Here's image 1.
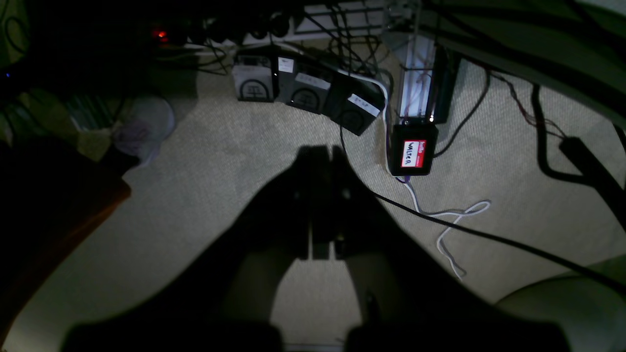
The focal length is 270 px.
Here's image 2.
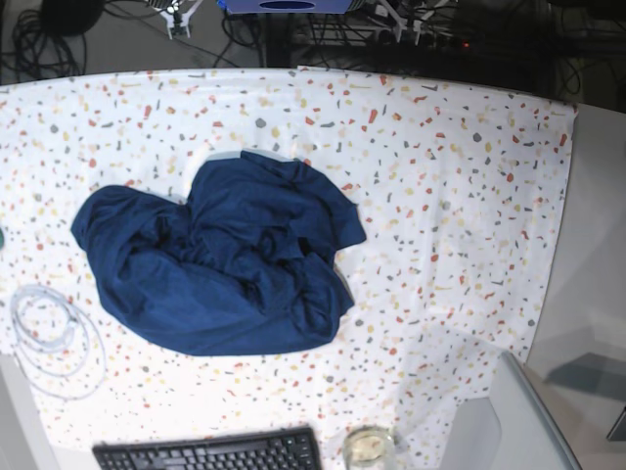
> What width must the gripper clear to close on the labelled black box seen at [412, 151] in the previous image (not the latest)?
110 millimeters
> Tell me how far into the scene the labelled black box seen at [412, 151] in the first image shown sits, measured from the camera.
679 millimeters
